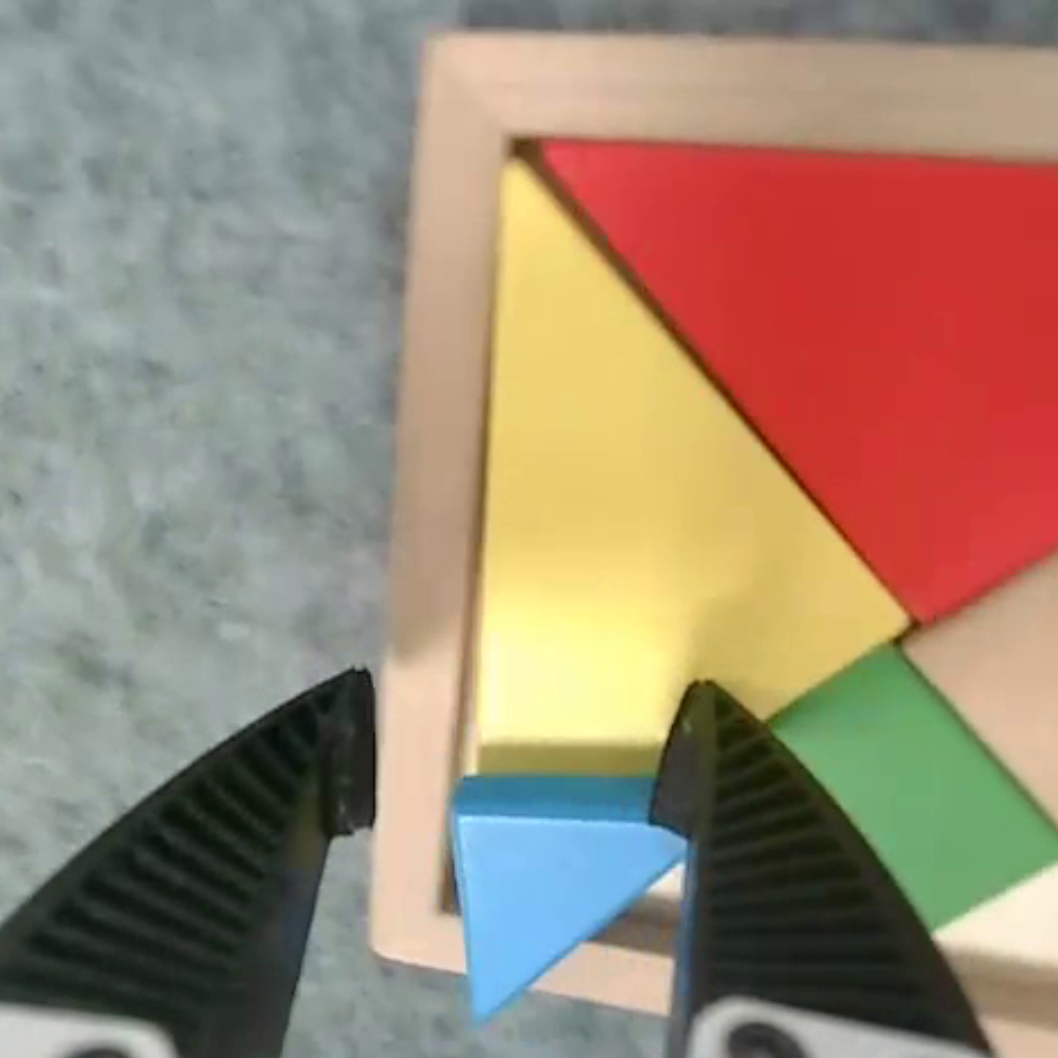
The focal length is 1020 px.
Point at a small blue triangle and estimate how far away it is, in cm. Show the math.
Location: (541, 869)
Endpoints: (460, 899), (667, 874)
Size in pixels = sqrt((667 - 460)**2 + (899 - 874)**2) = 209 px
True size ~ 2.7 cm
Depth = focal length * true size / size in pixels = 1020 * 2.7 / 209 = 13.2 cm
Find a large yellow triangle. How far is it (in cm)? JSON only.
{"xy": [609, 521], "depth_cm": 12.1}
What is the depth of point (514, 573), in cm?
12.6
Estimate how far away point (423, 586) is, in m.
0.13
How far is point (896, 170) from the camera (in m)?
0.10
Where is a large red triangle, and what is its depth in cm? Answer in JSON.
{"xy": [903, 317], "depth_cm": 10.5}
